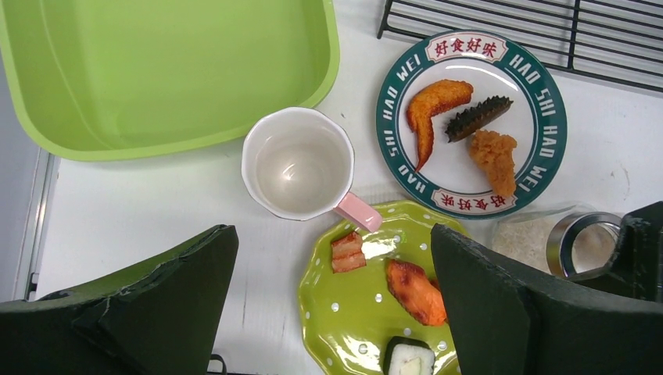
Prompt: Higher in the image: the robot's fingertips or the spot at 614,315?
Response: The robot's fingertips

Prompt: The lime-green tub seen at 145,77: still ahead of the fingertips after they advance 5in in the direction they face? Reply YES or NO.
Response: YES

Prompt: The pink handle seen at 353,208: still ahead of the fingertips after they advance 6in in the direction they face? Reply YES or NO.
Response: NO

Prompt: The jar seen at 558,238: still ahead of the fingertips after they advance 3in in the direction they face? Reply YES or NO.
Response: NO

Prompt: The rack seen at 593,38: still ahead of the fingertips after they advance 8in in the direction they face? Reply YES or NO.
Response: YES

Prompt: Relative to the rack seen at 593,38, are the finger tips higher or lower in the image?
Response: Lower

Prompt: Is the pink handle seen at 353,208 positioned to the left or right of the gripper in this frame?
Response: Right

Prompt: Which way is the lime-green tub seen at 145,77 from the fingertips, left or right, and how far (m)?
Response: Left: 0.206m

